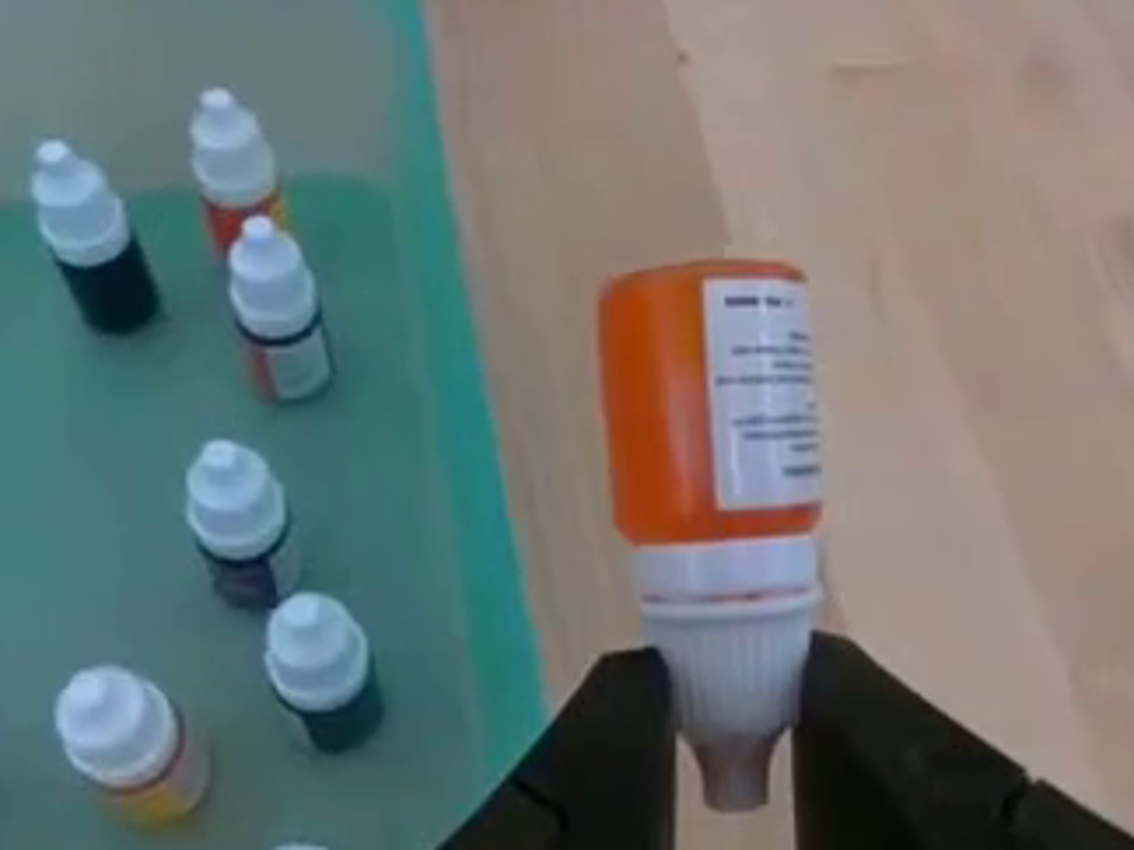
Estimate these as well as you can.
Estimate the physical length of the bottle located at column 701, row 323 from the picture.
I'd say 1.8 inches.
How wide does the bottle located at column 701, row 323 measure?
Looks like 0.6 inches.
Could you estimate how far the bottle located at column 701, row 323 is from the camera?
I'd estimate 3.6 inches.
